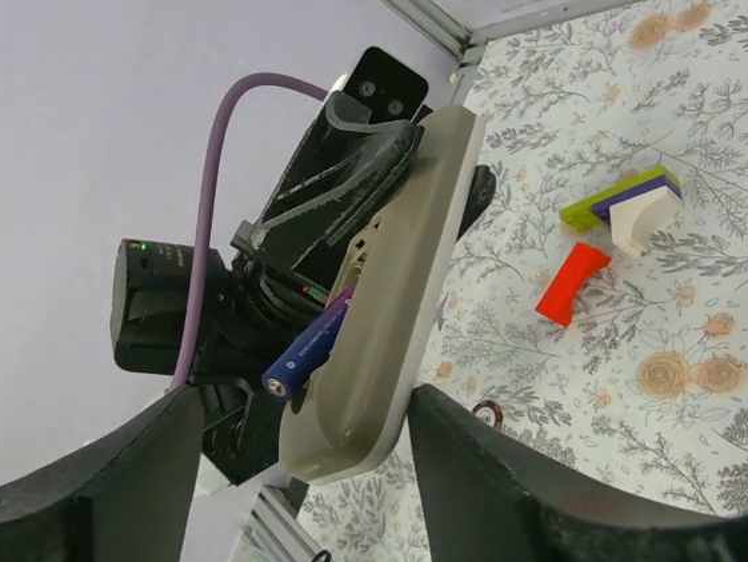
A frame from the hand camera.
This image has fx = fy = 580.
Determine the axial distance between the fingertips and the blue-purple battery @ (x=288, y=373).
For the fingertips to be even with the blue-purple battery @ (x=288, y=373), the arm must advance 0.5 in.
